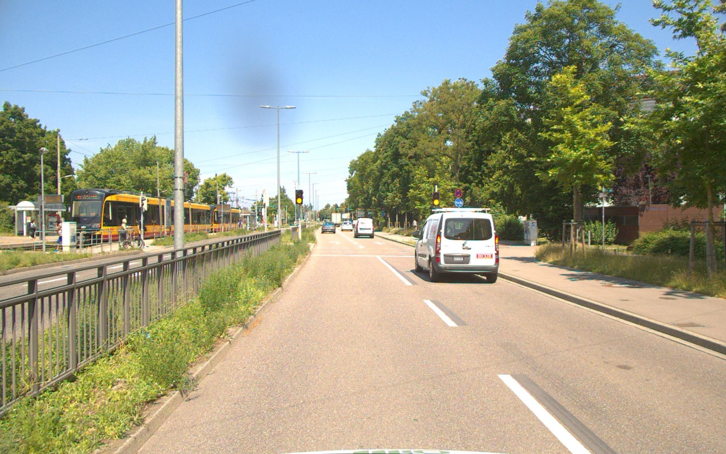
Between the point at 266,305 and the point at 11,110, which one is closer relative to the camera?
the point at 266,305

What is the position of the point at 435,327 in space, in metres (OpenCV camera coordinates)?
(0.98, 1.46, 9.01)

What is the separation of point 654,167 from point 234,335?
427 inches

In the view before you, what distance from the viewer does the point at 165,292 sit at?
8.18 meters

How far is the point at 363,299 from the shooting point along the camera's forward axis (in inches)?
477

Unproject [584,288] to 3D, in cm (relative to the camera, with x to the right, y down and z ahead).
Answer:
(463, 134, 1310)

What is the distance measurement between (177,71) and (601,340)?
800 cm

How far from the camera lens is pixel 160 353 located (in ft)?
17.2

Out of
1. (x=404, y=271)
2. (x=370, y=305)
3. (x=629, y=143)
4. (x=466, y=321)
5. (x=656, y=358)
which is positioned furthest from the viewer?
(x=629, y=143)

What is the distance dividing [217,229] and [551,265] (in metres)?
50.8

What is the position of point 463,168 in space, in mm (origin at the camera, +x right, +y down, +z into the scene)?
(10199, -5656, 65906)

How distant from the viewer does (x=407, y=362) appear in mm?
6637

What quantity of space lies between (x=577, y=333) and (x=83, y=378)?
6337 millimetres

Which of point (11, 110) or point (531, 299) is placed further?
point (11, 110)

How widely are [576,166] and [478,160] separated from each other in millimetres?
43569

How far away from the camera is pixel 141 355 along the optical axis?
19.7ft

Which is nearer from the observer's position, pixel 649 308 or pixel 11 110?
pixel 649 308

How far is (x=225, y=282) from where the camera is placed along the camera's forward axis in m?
9.52

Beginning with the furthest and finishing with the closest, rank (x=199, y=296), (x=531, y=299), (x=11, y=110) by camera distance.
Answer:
(x=11, y=110)
(x=531, y=299)
(x=199, y=296)

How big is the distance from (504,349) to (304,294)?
6217mm

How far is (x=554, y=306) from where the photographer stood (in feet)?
37.1

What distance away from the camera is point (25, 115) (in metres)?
75.9

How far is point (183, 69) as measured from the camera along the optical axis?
10.7 m
